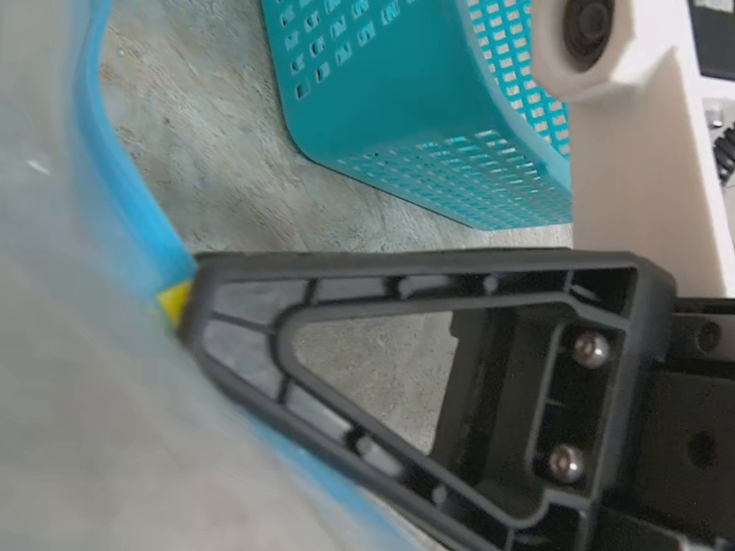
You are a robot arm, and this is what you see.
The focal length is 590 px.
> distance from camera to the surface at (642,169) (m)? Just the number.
0.134
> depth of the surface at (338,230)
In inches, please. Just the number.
11.2
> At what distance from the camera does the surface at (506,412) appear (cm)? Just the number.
11.5
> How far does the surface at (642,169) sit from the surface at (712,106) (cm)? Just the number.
2.7
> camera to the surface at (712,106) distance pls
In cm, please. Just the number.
13.7
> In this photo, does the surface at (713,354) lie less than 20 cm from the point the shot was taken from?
yes
